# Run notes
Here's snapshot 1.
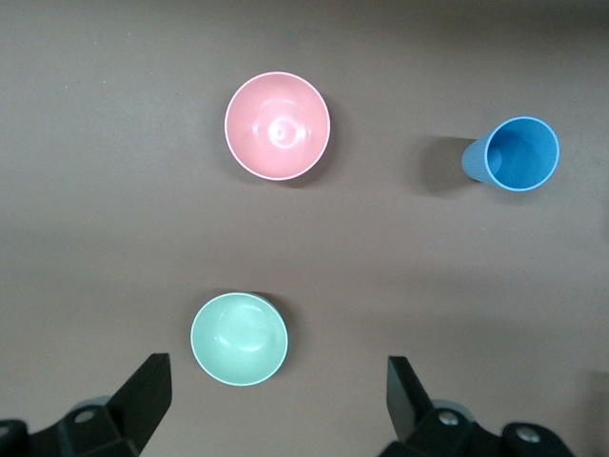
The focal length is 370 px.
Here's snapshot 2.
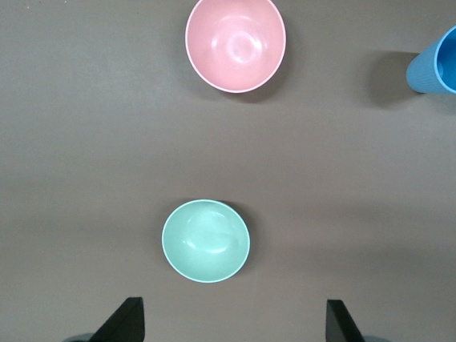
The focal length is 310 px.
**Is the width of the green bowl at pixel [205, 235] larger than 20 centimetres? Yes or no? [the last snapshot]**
No.

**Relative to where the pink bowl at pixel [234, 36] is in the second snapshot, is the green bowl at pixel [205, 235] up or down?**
Down.

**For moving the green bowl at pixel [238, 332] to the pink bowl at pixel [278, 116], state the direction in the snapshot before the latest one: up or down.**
Up.

